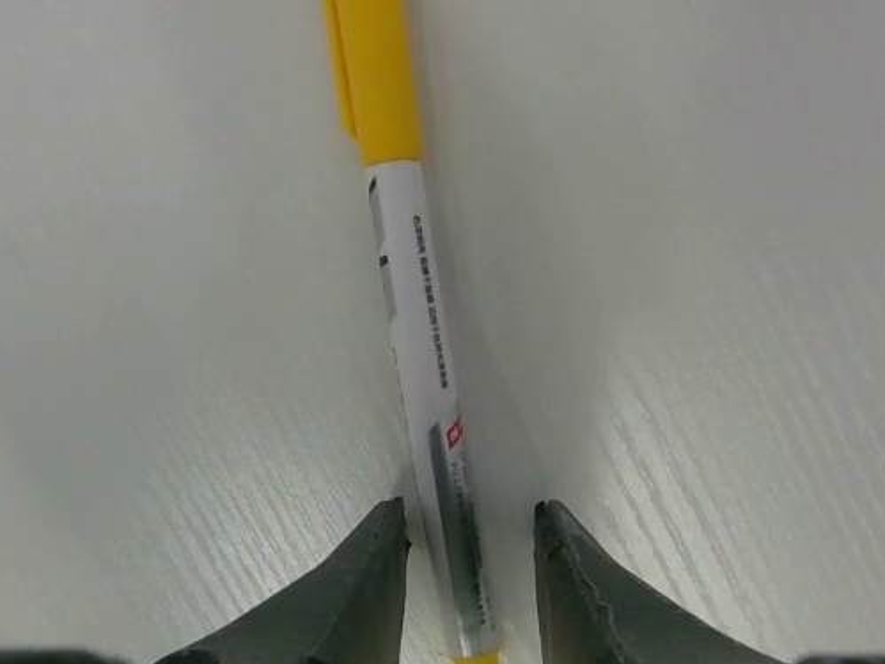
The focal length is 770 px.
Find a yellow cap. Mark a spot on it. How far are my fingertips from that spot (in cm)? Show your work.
Where the fingertips would meet: at (470, 515), depth ≈ 15.0 cm
Yellow cap: at (396, 128), depth ≈ 13.5 cm
Ahead = object depth − fingertip depth = 13.5 − 15.0 = -1.5 cm
Right of the fingertips ≈ -1.3 cm
Down from the fingertips ≈ -7.0 cm
Total distance = √(ahead² + right² + down²) = √((-1.5)² + (-1.3)² + (-7.0)²) = 7.3 cm
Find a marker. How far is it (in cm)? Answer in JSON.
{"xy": [380, 71], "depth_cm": 13.3}
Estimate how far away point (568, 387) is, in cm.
15.0
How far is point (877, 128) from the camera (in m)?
0.141
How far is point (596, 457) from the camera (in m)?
0.152
